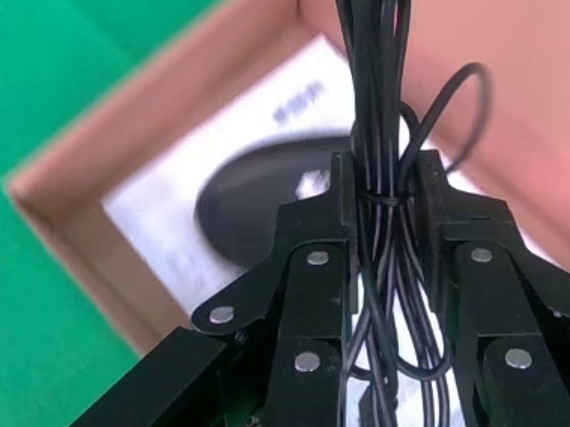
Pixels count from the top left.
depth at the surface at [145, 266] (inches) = 12.9
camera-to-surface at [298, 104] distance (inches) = 13.9
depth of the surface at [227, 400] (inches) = 3.8
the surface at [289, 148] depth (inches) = 13.2
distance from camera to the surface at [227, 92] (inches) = 13.9
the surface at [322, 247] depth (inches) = 4.6
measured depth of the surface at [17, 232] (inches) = 13.5
